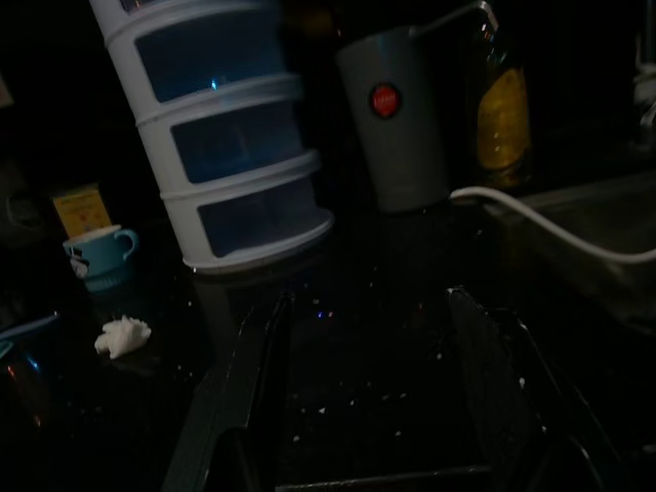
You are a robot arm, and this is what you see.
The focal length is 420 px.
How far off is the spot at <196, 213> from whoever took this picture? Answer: Its depth is about 513 mm.
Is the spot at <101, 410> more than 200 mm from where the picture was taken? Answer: Yep
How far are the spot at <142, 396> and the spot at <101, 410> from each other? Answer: About 28 mm, straight-line.
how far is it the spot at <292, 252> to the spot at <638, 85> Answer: I'd say 535 mm.
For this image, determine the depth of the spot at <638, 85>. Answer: The spot at <638, 85> sits about 586 mm away.
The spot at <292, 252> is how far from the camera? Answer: Approximately 538 mm.
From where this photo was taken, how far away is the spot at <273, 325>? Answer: About 89 mm from the camera.
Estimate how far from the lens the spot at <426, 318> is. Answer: The camera is 303 mm from the spot at <426, 318>.
